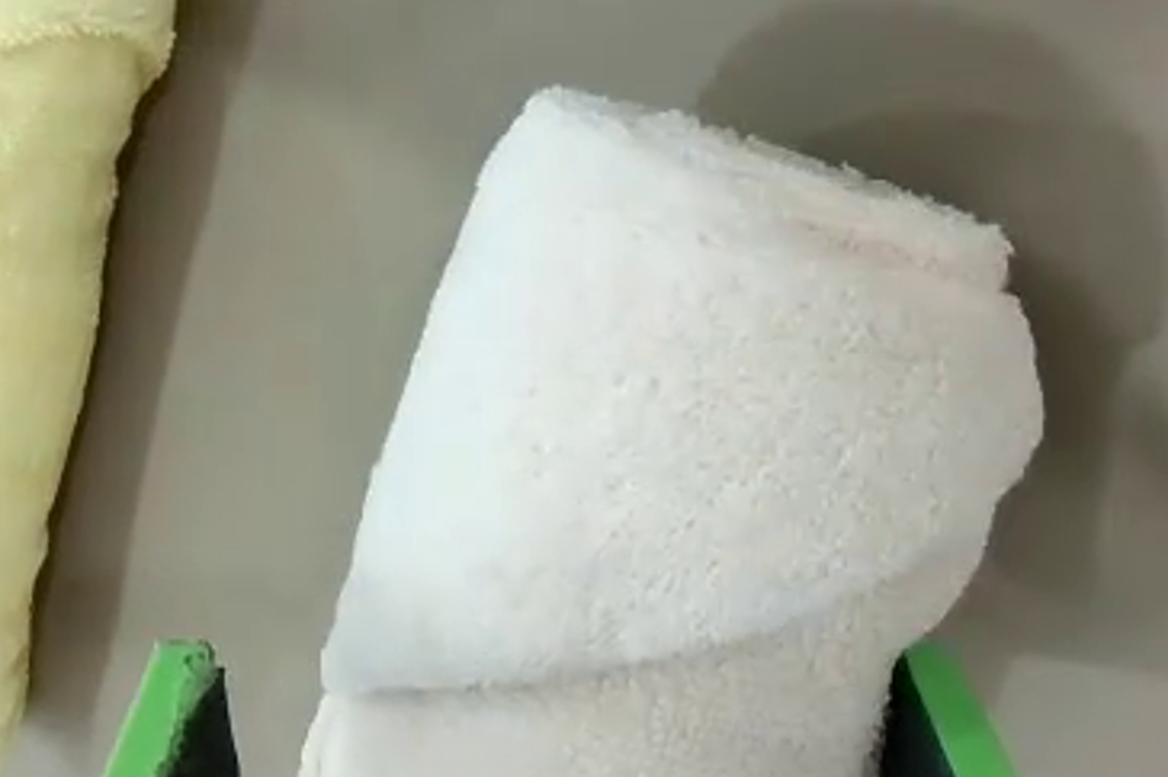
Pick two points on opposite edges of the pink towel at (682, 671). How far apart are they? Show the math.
Physical size ≈ 6.6 cm
Opposite edges: (352, 555), (876, 740)
Apparent size = √((876 − 352)² + (740 − 555)²) = 556 px
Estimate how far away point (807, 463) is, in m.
0.114
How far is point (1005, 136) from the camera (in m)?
0.158
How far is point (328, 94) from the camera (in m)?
0.214
